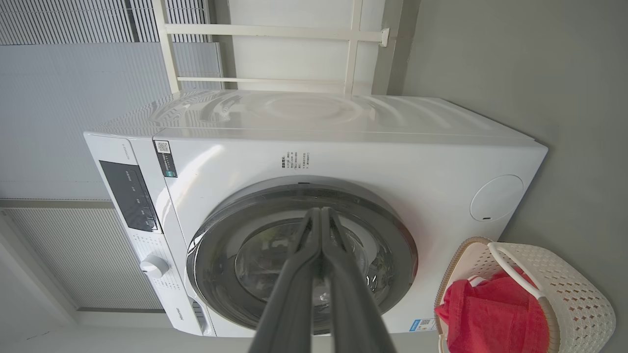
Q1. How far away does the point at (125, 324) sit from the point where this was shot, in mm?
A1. 1618 mm

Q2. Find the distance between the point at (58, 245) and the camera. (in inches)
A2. 53.8 in

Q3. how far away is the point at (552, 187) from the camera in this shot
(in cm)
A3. 39.8 cm

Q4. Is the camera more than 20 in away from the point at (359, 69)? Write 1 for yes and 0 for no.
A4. 1

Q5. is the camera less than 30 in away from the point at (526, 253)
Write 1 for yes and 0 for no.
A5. 1

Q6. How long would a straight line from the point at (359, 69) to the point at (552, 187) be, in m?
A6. 0.830 m

